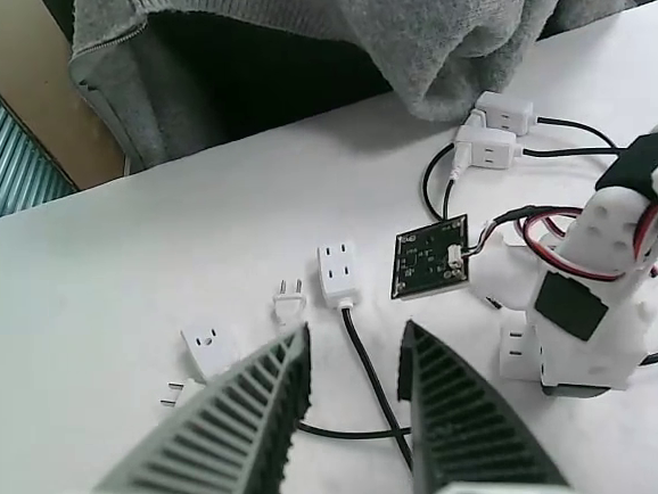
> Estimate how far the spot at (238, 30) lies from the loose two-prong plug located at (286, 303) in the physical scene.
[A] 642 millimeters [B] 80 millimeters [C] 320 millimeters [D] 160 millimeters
C
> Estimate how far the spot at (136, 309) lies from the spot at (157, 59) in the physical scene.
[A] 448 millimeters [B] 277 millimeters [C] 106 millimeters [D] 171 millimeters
B
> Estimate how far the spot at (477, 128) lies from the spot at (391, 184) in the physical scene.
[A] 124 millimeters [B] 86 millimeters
B
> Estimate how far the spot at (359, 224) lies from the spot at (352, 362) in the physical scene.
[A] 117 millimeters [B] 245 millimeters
A
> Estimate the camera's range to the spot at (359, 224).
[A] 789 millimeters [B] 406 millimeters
B
